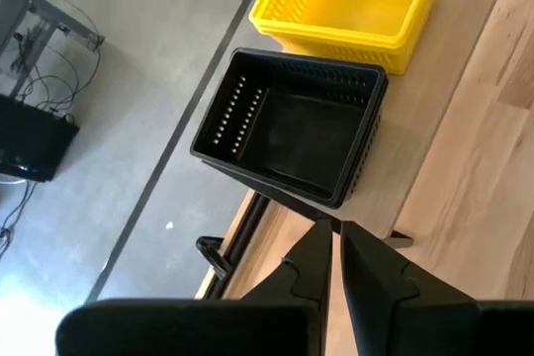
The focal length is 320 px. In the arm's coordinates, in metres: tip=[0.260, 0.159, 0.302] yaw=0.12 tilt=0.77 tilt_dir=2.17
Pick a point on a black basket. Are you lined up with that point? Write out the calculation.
Black basket: pixel (288, 128)
Spot straight below the gripper: (429, 273)
Gap right in the picture ≈ -0.115 m
Gap up in the picture ≈ 0.148 m
Picture right, in the arm's axes = (cos(yaw), sin(yaw)) = (cos(0.12), sin(0.12)) = (0.993, 0.120)
Picture up, in the arm's axes = (-sin(yaw), cos(yaw)) = (-0.120, 0.993)
Move = gap right · picture right + gap up · picture up = -0.115 · (0.993, 0.120) + 0.148 · (-0.120, 0.993) = (-0.132, 0.133) m
New position = tip + move = (0.260, 0.159) + (-0.132, 0.133) = (0.128, 0.292) m
Length of the move = √((-0.132)² + 0.133²) = 0.187 m
Lined up (within 0.02 m)? 0.187 ≥ 0.02, so no
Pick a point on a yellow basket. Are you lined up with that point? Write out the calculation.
Yellow basket: pixel (376, 19)
Spot straight below the gripper: (429, 273)
Gap right in the picture ≈ -0.011 m
Gap up in the picture ≈ 0.249 m
Picture right, in the arm's axes = (cos(yaw), sin(yaw)) = (cos(0.12), sin(0.12)) = (0.993, 0.120)
Picture up, in the arm's axes = (-sin(yaw), cos(yaw)) = (-0.120, 0.993)
Move = gap right · picture right + gap up · picture up = -0.011 · (0.993, 0.120) + 0.249 · (-0.120, 0.993) = (-0.041, 0.246) m
New position = tip + move = (0.260, 0.159) + (-0.041, 0.246) = (0.219, 0.405) m
Length of the move = √((-0.041)² + 0.246²) = 0.249 m
Lined up (within 0.02 m)? 0.249 ≥ 0.02, so no
